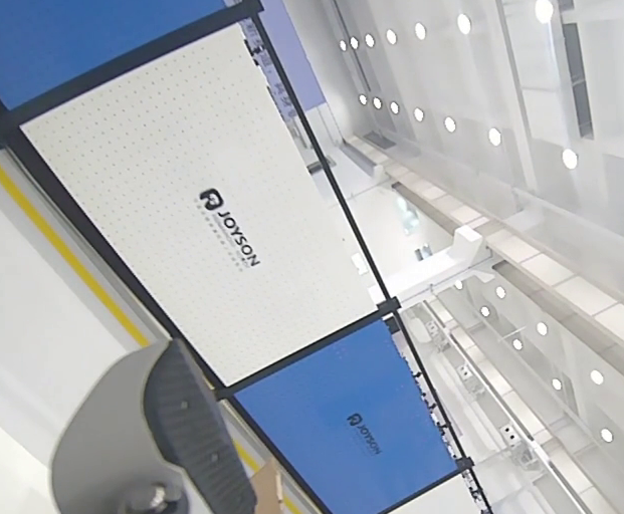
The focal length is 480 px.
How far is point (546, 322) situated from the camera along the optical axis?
756.7 cm

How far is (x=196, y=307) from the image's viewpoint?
8.462 ft

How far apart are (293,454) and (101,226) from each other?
1635mm

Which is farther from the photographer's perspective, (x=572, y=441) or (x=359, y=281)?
(x=572, y=441)

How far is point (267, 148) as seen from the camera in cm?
238.2

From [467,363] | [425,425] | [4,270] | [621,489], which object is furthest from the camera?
[467,363]

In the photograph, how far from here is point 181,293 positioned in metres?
2.550

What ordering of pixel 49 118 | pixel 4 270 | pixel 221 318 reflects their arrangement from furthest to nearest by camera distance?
pixel 221 318 → pixel 49 118 → pixel 4 270

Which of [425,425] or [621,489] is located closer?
[425,425]

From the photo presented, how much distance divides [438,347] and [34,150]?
22.933 ft

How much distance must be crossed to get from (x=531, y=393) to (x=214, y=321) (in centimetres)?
670.0

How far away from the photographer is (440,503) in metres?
3.290

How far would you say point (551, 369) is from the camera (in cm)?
759.5

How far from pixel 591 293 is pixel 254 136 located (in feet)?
21.746

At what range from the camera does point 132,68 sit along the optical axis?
7.337 ft

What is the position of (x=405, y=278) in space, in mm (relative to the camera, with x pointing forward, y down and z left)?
(8167, 333, -1555)

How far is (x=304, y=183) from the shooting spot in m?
2.449

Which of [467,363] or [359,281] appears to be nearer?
[359,281]

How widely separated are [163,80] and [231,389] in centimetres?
150.8

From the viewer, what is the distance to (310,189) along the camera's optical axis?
8.074 feet

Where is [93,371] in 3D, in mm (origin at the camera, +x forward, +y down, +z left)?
(1981, 438, 817)

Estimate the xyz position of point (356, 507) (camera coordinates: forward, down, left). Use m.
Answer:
(3.190, 1.761, -0.266)

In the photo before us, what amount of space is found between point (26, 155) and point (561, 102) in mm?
6155
